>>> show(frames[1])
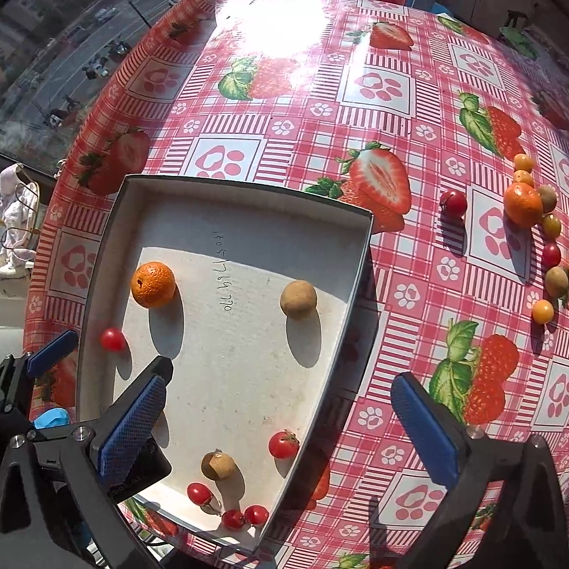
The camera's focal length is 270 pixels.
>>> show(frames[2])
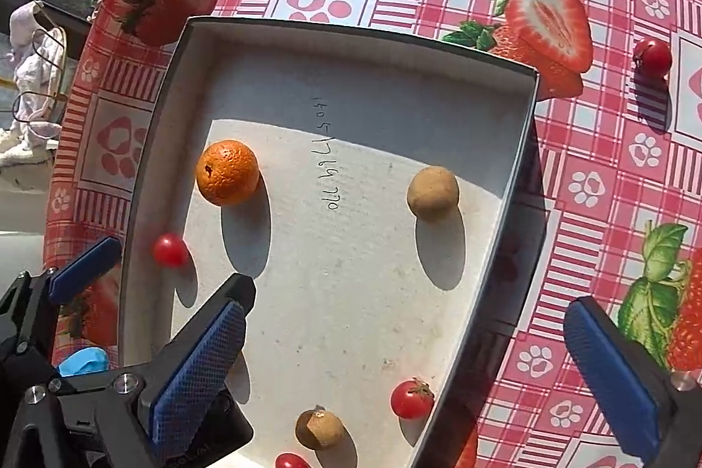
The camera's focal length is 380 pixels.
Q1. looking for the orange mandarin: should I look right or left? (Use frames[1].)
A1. Left

